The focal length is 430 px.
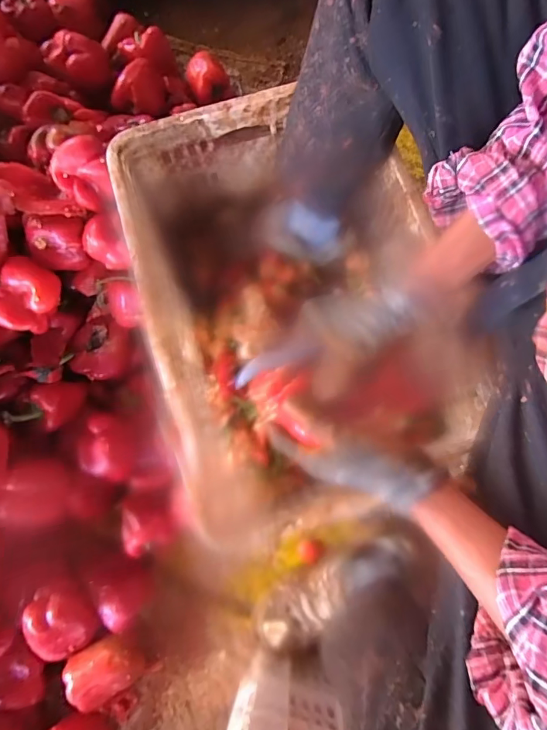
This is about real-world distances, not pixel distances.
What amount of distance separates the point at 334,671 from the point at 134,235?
1.759 ft

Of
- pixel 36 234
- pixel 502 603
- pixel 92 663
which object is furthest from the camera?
pixel 92 663

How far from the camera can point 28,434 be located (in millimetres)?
622

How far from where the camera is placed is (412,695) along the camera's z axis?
36.6 centimetres

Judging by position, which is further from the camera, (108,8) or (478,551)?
(108,8)

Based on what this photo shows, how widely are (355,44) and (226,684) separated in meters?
0.822

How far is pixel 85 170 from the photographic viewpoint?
531mm

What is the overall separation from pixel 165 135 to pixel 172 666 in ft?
2.387

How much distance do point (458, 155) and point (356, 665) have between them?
1.610ft

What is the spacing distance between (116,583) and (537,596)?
582 millimetres

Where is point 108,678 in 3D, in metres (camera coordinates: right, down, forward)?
(-0.205, 0.393, 0.628)

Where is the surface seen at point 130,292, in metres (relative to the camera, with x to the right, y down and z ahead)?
(-0.190, -0.111, 0.609)

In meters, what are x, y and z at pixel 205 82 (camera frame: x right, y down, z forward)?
(-0.108, -0.491, 0.699)

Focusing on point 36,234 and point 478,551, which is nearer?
point 478,551

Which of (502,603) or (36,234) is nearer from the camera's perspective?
(502,603)

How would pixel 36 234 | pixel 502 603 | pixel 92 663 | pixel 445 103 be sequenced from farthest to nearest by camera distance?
pixel 92 663, pixel 36 234, pixel 445 103, pixel 502 603

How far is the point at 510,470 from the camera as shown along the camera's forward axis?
33.5cm

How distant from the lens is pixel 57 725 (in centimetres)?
64.3

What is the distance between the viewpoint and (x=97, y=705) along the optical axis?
2.097 ft

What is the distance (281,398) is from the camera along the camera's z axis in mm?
376

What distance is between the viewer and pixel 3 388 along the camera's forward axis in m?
0.626

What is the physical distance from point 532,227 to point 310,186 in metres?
0.311

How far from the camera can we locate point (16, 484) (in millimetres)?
599
